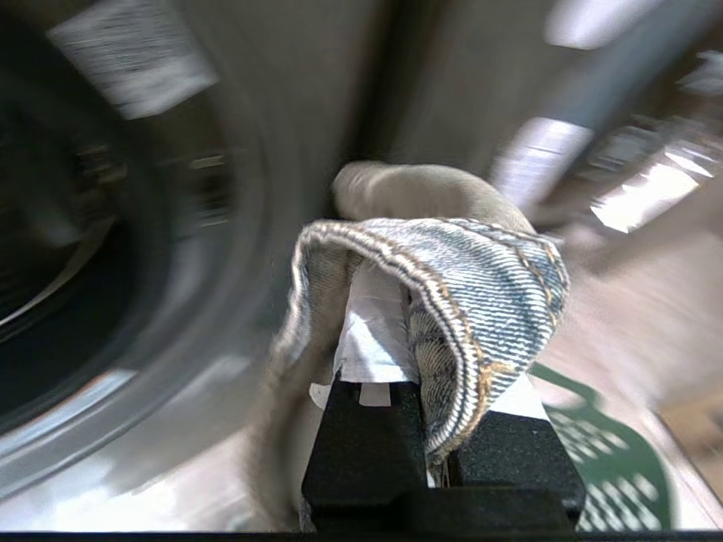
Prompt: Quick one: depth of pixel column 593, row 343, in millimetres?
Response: 1146 millimetres

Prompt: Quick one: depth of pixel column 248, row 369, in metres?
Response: 0.609 metres

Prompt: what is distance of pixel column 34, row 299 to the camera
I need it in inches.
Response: 18.8 inches

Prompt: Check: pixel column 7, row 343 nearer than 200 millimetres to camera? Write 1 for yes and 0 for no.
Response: 0

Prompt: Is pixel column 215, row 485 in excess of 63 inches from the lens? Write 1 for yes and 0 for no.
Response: 0

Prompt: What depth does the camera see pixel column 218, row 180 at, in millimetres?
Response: 358 millimetres

